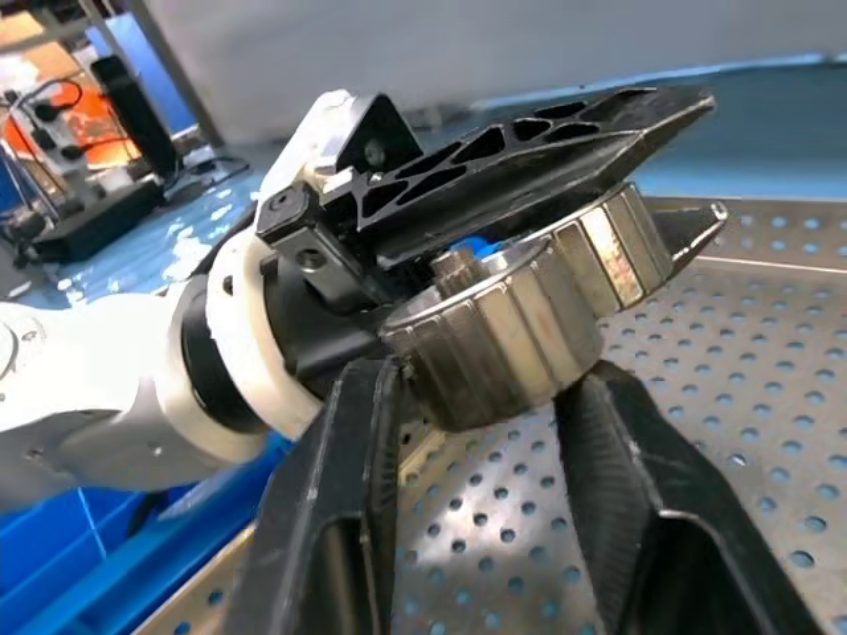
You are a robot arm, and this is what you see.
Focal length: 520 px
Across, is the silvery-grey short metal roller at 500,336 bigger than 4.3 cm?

no

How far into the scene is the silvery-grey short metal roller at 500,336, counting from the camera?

7.9 cm.

